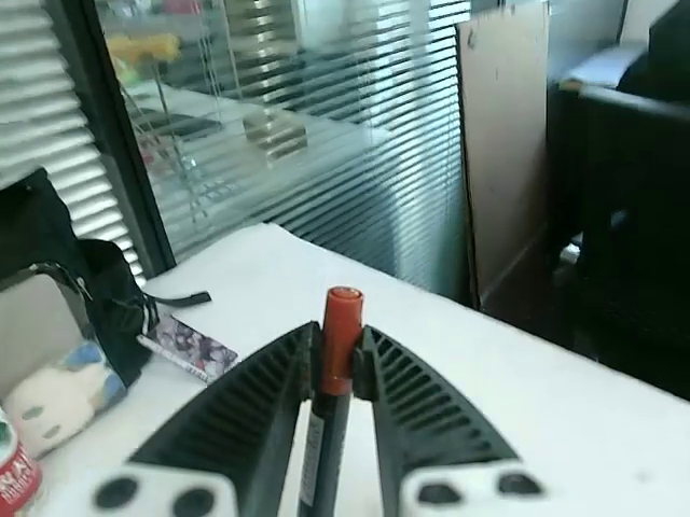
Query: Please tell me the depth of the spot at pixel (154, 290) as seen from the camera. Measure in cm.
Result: 67.6 centimetres
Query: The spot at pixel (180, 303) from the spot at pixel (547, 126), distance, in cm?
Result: 115.9 centimetres
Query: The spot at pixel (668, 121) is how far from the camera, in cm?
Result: 59.5 centimetres
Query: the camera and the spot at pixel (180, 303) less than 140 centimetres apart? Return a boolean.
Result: true
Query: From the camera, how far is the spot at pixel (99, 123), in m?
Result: 0.609 metres
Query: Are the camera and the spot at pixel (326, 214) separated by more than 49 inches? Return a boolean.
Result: false
